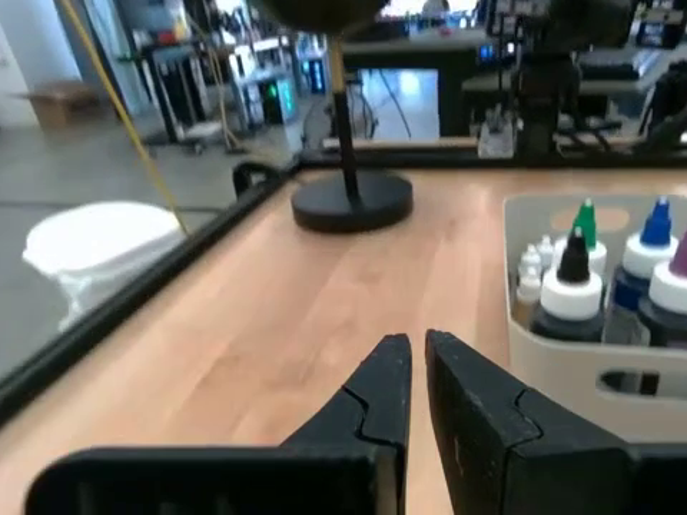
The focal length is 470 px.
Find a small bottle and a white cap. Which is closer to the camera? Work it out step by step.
Small bottle: at (650, 245), depth ~ 25.0 cm
White cap: at (571, 301), depth ~ 22.0 cm
Depths: 22.0 < 25.0
Closer to the camera: white cap
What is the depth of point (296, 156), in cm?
76.6
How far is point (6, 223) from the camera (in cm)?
306.7
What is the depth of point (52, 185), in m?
3.753
